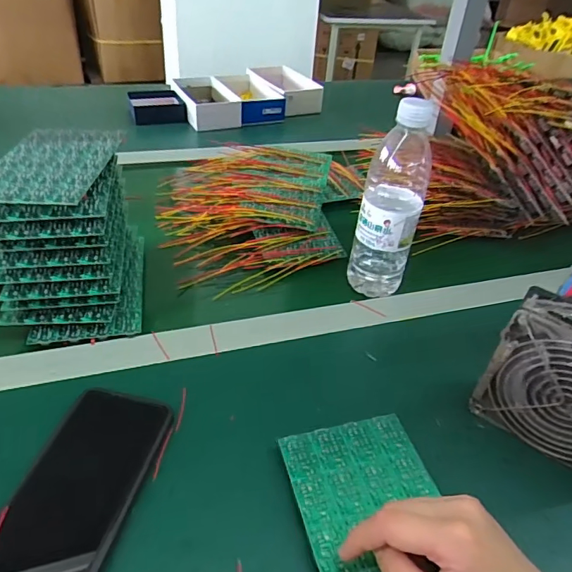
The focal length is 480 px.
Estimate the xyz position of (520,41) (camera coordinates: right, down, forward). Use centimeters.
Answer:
(116.8, -121.4, 237.7)

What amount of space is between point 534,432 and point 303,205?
371mm

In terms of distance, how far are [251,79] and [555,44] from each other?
1936 millimetres

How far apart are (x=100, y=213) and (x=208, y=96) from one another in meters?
0.72

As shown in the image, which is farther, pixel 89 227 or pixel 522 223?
pixel 522 223

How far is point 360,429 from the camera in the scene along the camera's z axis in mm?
387

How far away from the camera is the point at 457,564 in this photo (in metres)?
0.26

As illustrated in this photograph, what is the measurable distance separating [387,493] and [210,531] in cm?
12.8

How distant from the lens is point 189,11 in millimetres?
2169

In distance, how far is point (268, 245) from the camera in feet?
1.94

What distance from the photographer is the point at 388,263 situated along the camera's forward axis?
57.3 cm

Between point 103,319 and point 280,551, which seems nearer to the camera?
point 280,551

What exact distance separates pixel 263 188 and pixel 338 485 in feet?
1.35

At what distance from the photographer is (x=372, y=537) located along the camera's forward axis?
277 mm

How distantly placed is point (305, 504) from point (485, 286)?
1.124 feet

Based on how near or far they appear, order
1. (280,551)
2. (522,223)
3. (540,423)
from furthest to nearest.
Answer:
(522,223) → (540,423) → (280,551)

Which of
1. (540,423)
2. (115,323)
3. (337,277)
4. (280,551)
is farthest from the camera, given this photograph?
(337,277)

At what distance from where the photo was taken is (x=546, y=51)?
229.4cm

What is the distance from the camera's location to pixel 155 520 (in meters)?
0.33

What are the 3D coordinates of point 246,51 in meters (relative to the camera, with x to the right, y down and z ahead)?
(-0.187, -1.104, 2.246)

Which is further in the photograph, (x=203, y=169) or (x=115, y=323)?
(x=203, y=169)

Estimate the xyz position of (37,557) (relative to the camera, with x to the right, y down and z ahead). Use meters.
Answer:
(-0.156, 0.171, 0.300)

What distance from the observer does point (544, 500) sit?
373 mm
